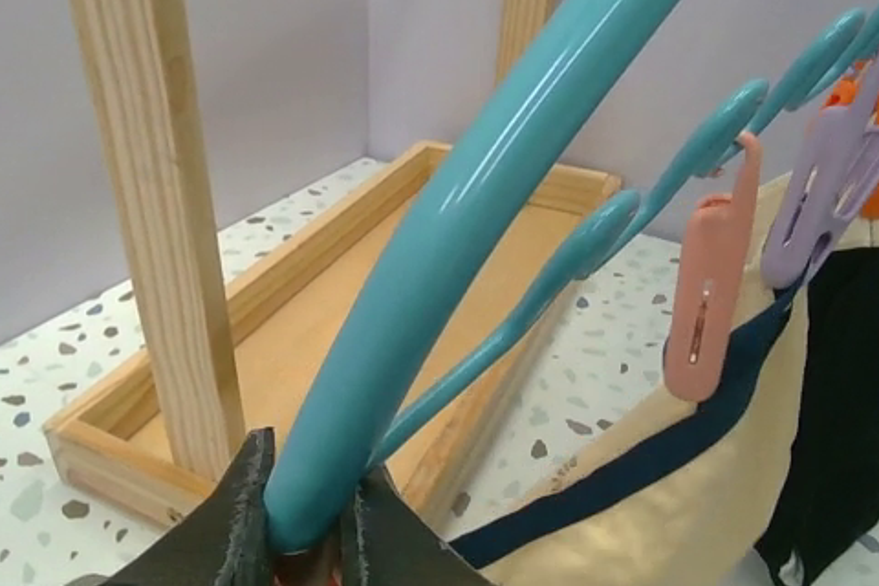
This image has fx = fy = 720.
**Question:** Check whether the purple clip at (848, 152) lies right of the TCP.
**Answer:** Yes

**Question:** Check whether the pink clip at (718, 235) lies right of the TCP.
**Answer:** Yes

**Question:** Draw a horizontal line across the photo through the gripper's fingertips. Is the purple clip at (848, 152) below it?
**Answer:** No

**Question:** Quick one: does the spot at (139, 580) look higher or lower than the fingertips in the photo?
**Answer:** Lower

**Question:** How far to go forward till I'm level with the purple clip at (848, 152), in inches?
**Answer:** 4.0in

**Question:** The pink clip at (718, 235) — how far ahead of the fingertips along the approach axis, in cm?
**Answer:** 4.6cm

